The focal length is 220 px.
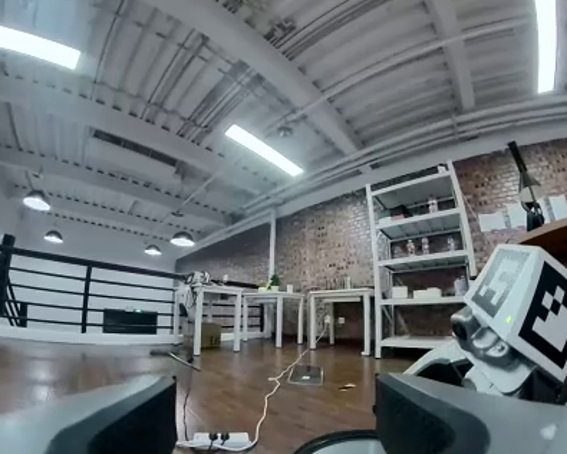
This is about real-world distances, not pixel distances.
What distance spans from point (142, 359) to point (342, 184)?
3635mm

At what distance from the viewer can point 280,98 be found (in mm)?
2592

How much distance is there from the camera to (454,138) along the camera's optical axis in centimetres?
239.6

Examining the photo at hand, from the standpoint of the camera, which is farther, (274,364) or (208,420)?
(274,364)

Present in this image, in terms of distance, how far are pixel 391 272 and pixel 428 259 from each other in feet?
2.503

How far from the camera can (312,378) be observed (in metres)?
1.275

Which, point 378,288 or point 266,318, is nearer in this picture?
point 378,288

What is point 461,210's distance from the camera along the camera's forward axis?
5.880 ft

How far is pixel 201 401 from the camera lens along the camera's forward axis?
32.72 inches

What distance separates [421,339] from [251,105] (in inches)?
131.93

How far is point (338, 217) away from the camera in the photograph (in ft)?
11.537

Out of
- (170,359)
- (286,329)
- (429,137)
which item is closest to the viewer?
(170,359)

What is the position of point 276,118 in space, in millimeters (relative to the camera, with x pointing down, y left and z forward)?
(-1481, 92, 2899)

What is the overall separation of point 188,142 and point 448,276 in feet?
12.973

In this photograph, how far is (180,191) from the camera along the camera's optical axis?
14.701ft

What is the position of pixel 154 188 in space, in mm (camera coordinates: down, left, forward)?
(-898, 2727, 4284)

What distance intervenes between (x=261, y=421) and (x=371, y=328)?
2.299 metres

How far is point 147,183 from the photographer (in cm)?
407.4

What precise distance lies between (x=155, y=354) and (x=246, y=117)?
305.2 cm

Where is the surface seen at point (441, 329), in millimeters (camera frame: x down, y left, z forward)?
(1106, -1858, 1998)

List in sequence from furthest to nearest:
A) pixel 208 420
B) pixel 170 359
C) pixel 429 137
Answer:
pixel 429 137
pixel 170 359
pixel 208 420

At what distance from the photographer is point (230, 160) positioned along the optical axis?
11.829 ft

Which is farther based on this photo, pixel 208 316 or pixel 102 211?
pixel 102 211
